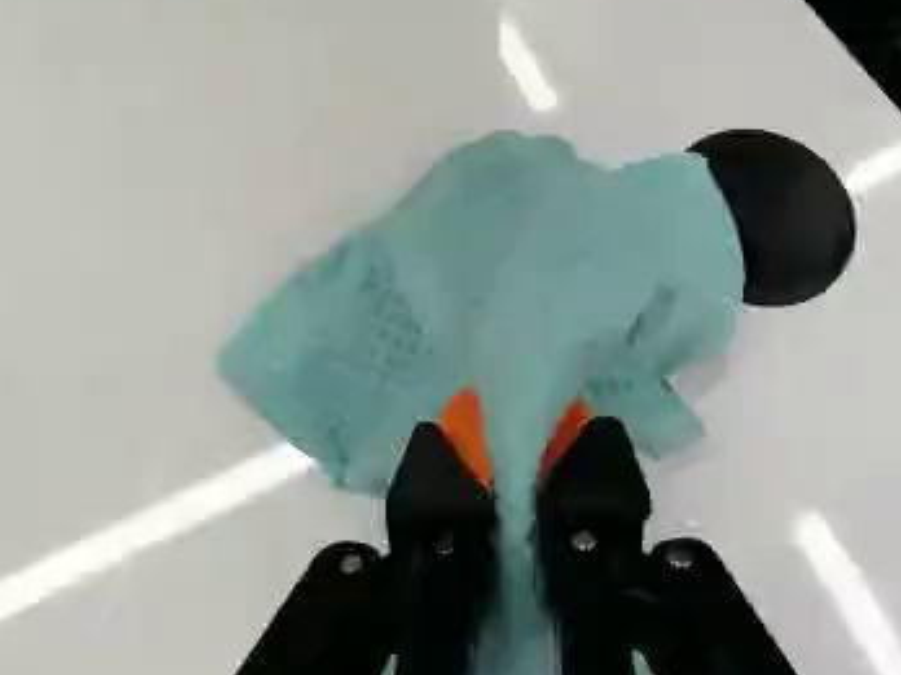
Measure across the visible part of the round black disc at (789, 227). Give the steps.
True size ≈ 8.5 cm
Edges: (756, 130), (814, 297)
Size in the image = √((814 − 756)² + (297 − 130)²) = 177 px
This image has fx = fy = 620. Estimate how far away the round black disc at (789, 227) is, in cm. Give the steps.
Depth = focal length × true size ÷ size in the image = 620 × 8.5 ÷ 177 = 29.8 cm
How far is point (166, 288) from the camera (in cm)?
26.6
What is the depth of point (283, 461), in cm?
24.4
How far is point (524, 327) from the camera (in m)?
0.168
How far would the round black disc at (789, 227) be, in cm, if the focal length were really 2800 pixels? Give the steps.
Depth = focal length × true size ÷ size in the image = 2800 × 8.5 ÷ 177 = 134.5 cm
